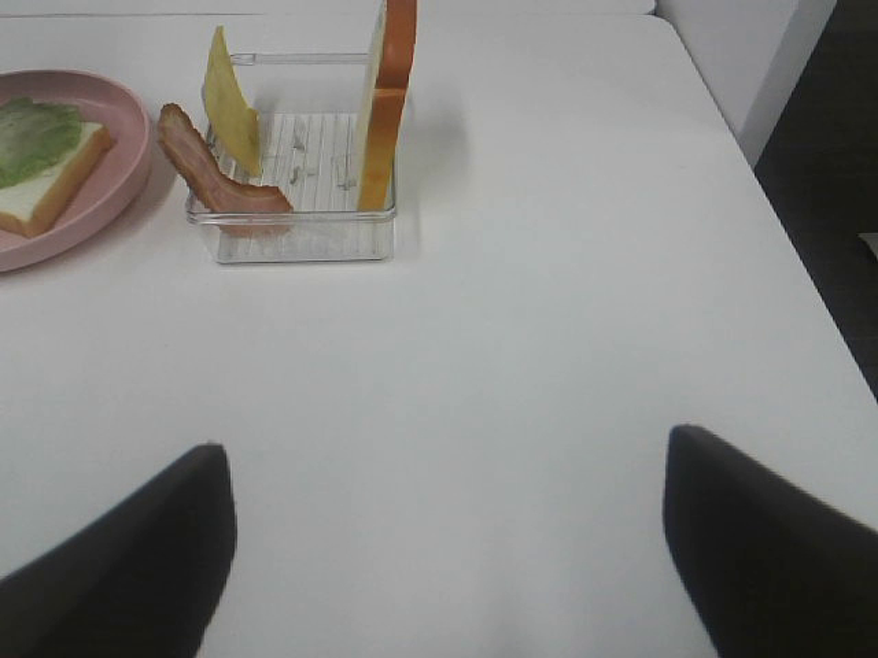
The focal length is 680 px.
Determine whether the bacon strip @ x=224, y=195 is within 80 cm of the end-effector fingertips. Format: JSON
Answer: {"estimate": true}
